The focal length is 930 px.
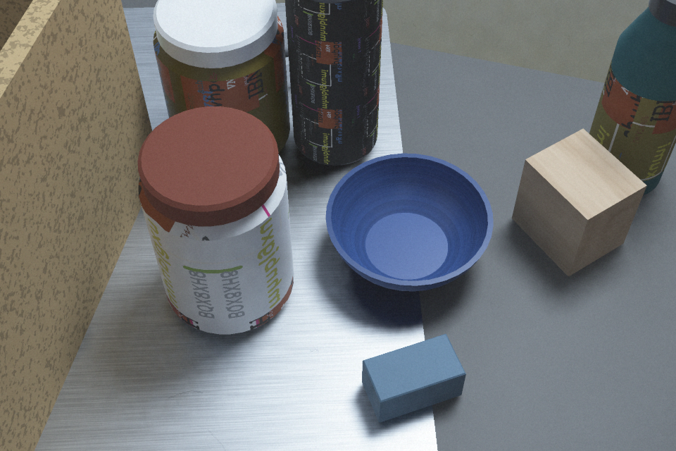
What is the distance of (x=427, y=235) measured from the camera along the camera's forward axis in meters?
0.539

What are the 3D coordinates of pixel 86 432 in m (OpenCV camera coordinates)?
(-0.127, 0.105, 0.470)

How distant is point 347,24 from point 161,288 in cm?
17.9

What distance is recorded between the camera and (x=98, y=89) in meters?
0.468

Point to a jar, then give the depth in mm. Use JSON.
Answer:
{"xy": [224, 58], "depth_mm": 497}

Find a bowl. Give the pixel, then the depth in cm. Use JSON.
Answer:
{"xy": [409, 221], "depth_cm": 54.5}

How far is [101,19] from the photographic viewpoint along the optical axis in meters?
0.457

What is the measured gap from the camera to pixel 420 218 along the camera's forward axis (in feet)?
1.791

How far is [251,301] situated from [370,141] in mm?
145

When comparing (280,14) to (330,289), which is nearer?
(330,289)

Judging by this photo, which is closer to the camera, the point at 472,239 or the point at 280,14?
the point at 472,239

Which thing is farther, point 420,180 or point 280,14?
point 280,14

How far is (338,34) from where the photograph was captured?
489 mm

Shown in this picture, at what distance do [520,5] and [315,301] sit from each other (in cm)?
61.9

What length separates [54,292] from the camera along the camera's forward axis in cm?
45.6

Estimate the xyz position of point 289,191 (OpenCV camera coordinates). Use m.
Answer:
(-0.029, -0.021, 0.564)

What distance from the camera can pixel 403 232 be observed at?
21.26 inches

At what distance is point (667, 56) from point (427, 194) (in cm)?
15.2

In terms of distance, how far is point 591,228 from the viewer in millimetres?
495
